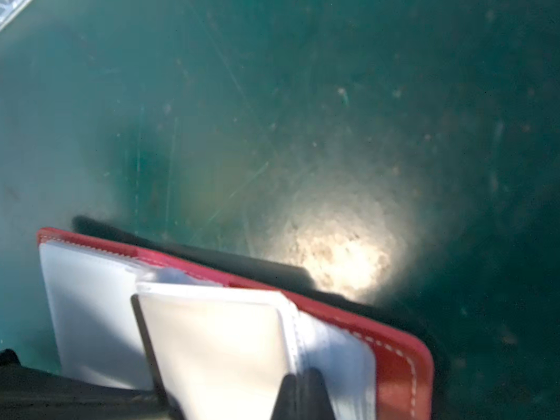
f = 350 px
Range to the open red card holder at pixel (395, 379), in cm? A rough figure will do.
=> ~8 cm.
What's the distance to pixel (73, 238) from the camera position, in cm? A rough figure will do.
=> ~14 cm.
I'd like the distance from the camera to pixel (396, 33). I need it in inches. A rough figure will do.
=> ~3 in.
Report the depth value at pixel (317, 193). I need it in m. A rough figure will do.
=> ~0.09 m.
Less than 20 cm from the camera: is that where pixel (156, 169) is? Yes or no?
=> Yes.
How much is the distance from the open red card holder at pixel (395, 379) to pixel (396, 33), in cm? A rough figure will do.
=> ~7 cm.
